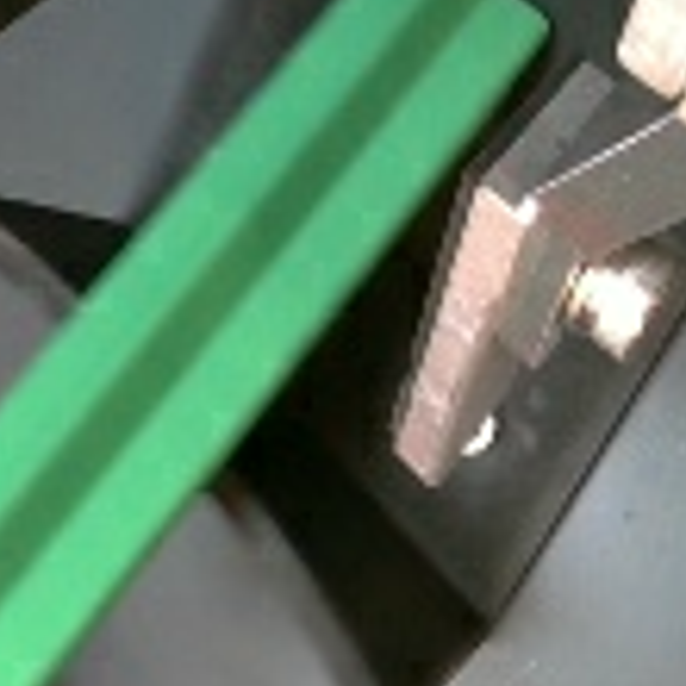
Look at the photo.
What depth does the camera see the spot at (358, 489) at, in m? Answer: 0.23 m
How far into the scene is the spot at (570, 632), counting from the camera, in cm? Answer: 22 cm
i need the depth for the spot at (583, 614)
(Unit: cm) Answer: 22 cm
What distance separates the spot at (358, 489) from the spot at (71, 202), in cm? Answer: 11 cm
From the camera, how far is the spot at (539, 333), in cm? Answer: 13 cm
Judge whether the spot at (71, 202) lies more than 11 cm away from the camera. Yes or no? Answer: yes
